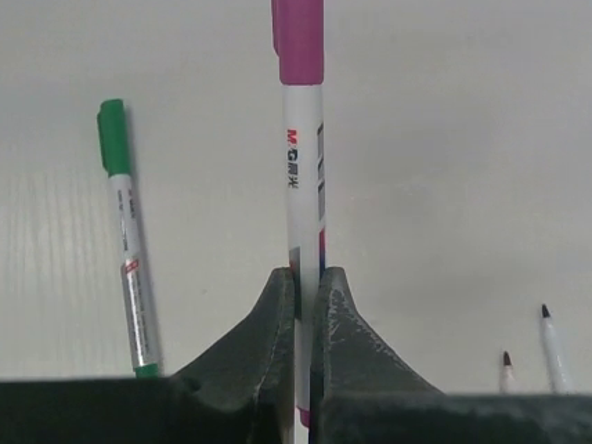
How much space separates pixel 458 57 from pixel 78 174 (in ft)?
0.727

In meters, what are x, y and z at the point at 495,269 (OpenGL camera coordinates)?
(0.105, -0.025, -0.276)

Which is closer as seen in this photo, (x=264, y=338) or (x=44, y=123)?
(x=264, y=338)

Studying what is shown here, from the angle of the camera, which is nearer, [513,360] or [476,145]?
[513,360]

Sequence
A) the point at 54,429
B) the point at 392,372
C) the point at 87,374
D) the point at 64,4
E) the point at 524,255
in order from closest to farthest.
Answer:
1. the point at 54,429
2. the point at 392,372
3. the point at 87,374
4. the point at 524,255
5. the point at 64,4

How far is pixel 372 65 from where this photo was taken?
30.5 centimetres

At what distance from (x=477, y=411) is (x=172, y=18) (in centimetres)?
31.3

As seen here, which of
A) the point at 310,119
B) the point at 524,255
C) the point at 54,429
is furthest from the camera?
the point at 524,255

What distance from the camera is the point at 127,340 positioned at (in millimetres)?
259

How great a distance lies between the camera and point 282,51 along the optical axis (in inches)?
4.84

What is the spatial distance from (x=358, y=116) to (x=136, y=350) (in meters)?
0.164

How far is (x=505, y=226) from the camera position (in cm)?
28.3

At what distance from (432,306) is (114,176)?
6.72 inches

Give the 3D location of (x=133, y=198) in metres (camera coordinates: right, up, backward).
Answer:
(-0.081, 0.012, -0.277)

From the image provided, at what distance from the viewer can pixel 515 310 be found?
27.1 centimetres

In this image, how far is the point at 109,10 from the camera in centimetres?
30.6

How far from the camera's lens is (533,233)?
283 mm

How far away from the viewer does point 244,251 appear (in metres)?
0.273

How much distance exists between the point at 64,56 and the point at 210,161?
0.332 feet

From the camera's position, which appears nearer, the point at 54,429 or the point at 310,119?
the point at 54,429

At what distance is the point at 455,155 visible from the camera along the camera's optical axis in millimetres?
293

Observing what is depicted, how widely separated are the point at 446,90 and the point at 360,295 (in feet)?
0.426

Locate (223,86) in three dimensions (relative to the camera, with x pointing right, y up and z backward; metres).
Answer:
(-0.040, 0.075, -0.297)
